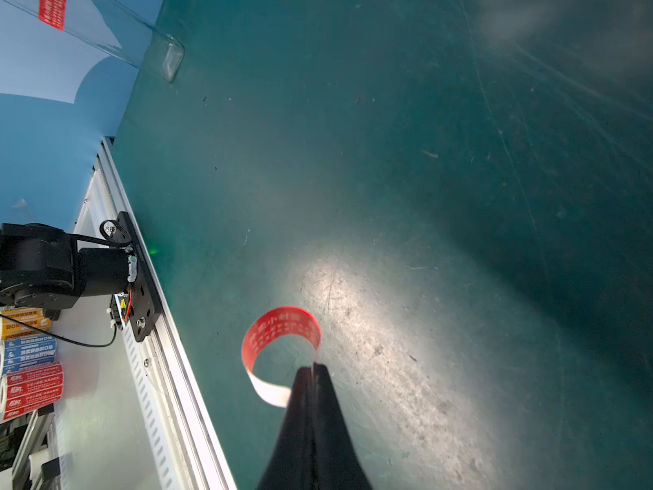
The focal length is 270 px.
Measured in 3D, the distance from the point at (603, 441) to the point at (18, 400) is 0.86 m.
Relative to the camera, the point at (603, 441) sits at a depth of 0.14 m.
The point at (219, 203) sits 0.30 m from the camera.
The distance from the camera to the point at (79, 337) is 0.54 m.
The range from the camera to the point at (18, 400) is 0.52 m.
